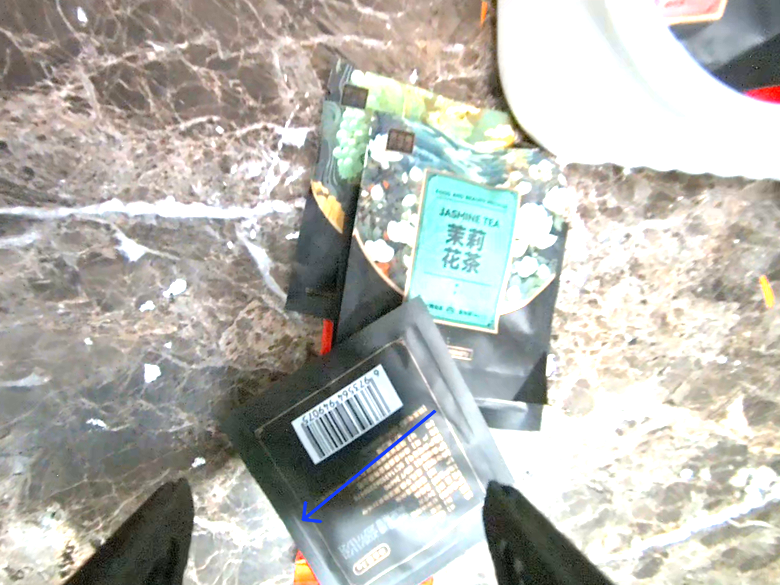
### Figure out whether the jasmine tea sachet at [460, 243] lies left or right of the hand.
Right.

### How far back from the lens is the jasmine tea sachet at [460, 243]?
0.125 meters.

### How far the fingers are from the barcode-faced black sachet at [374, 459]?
0.028 meters.

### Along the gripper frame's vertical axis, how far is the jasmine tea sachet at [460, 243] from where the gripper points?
0.049 meters up.

